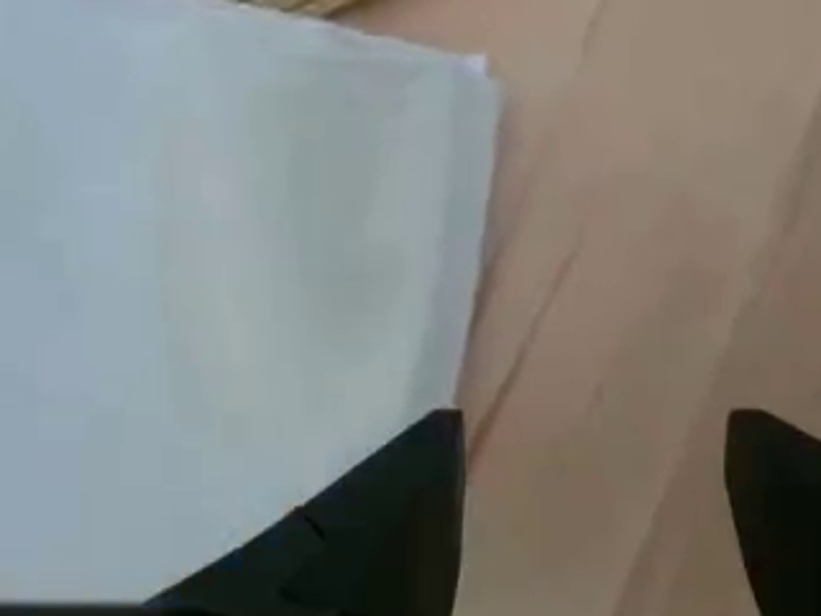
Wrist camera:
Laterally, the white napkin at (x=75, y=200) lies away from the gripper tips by 9.8 centimetres to the left.
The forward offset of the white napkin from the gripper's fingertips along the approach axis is 7.1 centimetres.
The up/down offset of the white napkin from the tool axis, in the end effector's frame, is 1.6 centimetres up.
